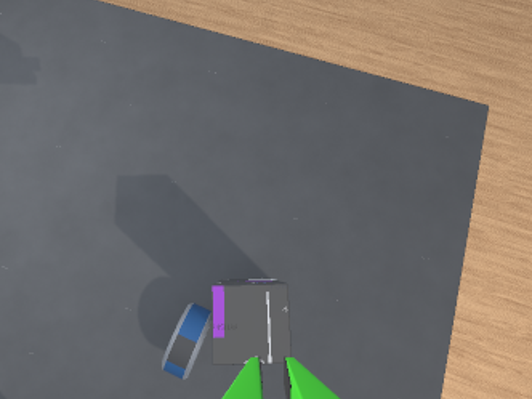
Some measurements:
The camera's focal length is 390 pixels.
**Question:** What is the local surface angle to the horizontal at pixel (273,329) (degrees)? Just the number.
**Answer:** 0

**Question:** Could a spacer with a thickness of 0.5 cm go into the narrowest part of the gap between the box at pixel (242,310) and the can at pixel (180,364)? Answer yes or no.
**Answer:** Yes

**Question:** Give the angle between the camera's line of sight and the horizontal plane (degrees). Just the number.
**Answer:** 79

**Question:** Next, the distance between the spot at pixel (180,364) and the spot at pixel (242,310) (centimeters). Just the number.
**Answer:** 17.6

